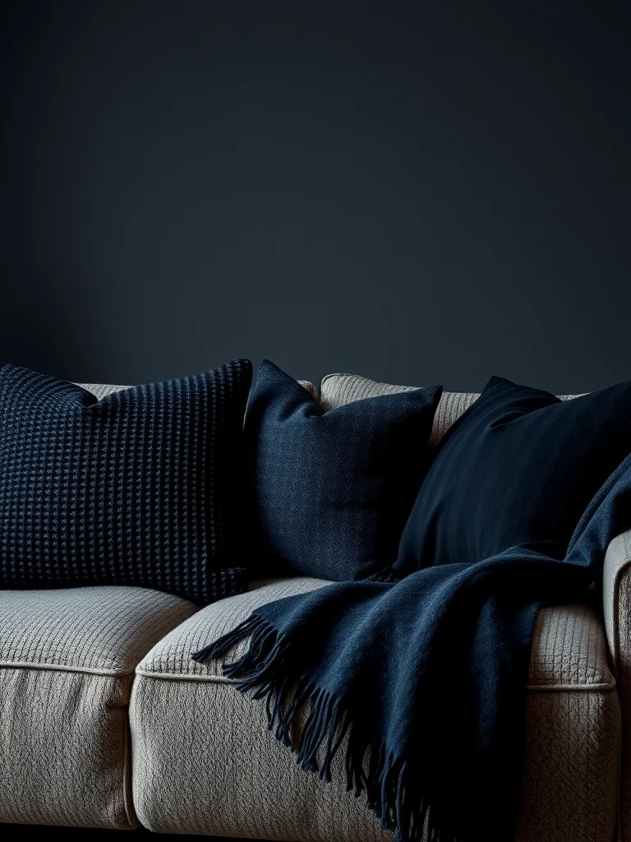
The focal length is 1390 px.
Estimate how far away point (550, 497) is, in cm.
272.7
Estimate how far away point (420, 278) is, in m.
4.344
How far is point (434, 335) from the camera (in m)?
4.342
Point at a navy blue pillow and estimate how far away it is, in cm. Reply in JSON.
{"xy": [333, 476], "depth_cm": 307.7}
